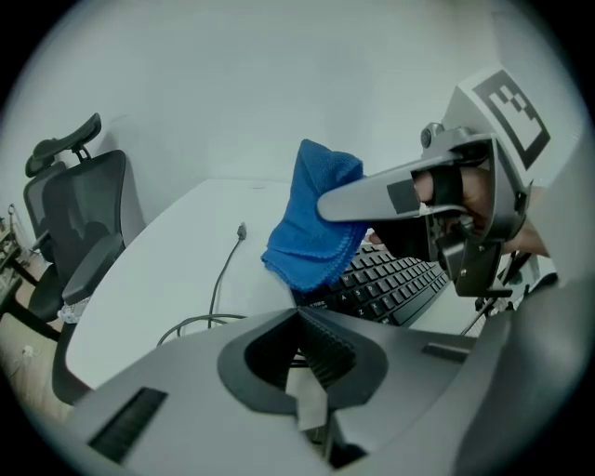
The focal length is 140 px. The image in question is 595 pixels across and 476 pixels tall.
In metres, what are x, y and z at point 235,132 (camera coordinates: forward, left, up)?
(0.399, 0.218, 0.368)

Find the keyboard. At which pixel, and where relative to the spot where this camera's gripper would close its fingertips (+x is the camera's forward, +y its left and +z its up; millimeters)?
[396, 283], offset (42, -116, -4)

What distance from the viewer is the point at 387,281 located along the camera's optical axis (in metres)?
0.154

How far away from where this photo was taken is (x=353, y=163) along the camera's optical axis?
0.087 meters

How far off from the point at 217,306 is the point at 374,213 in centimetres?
15.9

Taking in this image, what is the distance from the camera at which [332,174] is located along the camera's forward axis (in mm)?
99

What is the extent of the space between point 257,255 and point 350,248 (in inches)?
4.93

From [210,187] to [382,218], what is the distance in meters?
0.480

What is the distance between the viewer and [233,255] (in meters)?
0.181

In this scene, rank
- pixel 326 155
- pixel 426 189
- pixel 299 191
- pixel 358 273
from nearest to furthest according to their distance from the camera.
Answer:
pixel 426 189 → pixel 326 155 → pixel 299 191 → pixel 358 273

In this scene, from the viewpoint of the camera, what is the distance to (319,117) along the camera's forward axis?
41.4cm

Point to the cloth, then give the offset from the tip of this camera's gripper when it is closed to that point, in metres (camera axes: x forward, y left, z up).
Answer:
(315,226), offset (0.013, -0.007, 0.064)

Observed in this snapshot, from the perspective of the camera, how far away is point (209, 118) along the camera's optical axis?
0.349 meters

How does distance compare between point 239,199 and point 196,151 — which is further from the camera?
point 196,151

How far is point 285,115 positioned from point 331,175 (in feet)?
1.592

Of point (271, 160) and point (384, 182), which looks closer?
point (384, 182)

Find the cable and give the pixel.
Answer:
(216,287)

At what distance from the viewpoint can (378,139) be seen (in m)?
0.478

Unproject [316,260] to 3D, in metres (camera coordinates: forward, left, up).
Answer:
(0.125, -0.017, -0.021)

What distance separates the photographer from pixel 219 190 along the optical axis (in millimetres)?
383
